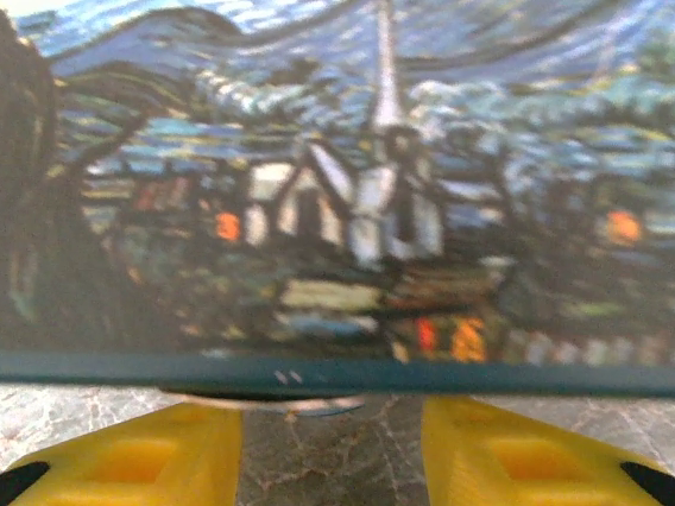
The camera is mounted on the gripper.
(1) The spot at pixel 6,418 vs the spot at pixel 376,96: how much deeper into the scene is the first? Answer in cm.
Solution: 6.9
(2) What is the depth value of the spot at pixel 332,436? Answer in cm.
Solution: 11.0
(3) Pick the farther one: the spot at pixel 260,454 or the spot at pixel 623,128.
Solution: spot at pixel 260,454
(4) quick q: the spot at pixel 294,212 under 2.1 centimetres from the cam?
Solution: nope
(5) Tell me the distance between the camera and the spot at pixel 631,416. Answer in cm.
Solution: 10.7
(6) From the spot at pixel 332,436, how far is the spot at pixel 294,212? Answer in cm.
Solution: 8.1
